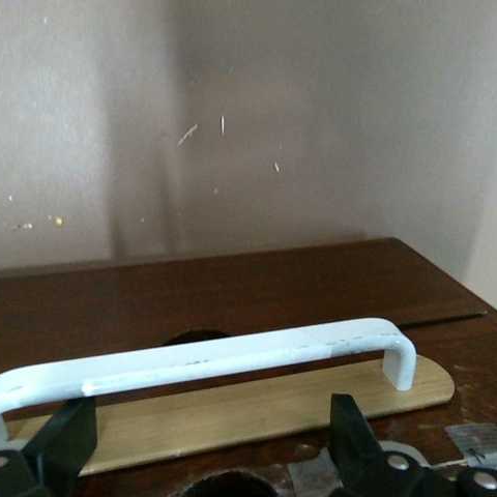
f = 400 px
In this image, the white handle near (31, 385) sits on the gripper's left.
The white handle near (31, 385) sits thirteen centimetres from the camera.
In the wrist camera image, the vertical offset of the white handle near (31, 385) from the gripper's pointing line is two centimetres up.
